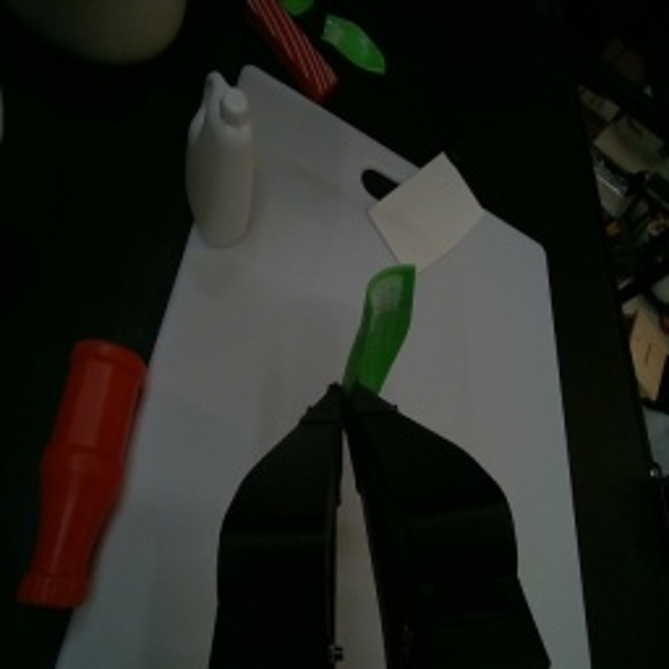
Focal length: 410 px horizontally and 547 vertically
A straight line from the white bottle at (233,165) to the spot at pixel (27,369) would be 4.5 inches long.
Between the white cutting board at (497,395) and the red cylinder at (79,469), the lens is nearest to the red cylinder.
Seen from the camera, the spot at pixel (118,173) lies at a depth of 8.8 inches.
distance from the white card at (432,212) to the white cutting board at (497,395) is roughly 4.5 inches
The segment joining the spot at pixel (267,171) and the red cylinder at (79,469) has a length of 6.6 inches.
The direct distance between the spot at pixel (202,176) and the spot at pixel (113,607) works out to 5.8 inches.
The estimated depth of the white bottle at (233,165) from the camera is 7.4 inches.
